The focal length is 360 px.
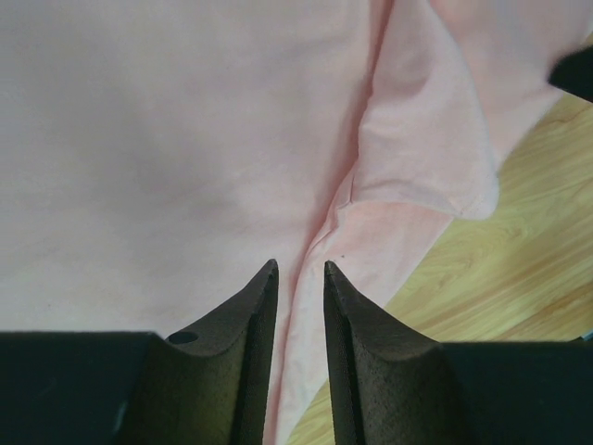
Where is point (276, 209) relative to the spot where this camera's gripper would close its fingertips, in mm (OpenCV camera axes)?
(-14, -29, 64)

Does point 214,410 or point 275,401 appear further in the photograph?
point 275,401

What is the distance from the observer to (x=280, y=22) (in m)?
0.178

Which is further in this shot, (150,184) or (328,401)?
(328,401)

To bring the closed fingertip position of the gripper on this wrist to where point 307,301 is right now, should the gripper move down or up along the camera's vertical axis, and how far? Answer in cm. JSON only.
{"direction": "down", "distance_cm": 3.1}

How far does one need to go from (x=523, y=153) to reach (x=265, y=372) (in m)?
0.255

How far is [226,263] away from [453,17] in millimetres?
193

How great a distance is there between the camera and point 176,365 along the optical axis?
39 millimetres

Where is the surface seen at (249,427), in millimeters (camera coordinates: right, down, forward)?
(-11, 40, 71)

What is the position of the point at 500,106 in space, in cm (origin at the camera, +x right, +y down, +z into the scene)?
(13.1, -7.9, 23.8)

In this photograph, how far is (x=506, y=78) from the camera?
23.1cm

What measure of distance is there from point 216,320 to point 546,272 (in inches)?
13.22

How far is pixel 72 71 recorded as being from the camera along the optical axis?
15.8cm

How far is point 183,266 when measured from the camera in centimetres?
20.7

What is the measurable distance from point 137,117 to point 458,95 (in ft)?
0.558

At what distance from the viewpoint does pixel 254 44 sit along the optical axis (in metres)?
0.177

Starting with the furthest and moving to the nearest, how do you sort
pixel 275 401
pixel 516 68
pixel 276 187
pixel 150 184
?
pixel 275 401 → pixel 516 68 → pixel 276 187 → pixel 150 184

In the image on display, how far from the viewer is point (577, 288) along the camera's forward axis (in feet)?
1.138

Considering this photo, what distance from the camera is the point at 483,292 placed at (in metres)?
0.302

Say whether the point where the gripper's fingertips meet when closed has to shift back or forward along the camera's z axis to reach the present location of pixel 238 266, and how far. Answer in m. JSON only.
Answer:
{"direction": "forward", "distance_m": 0.069}

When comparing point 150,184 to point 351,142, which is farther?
point 351,142

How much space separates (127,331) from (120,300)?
0.020m

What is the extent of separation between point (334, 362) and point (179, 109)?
14.2 centimetres

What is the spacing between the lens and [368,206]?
0.752ft

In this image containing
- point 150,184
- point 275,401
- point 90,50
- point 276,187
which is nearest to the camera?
point 90,50

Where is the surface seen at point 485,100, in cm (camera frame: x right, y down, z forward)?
(11.9, -8.1, 23.2)

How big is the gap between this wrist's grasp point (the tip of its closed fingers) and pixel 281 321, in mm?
105
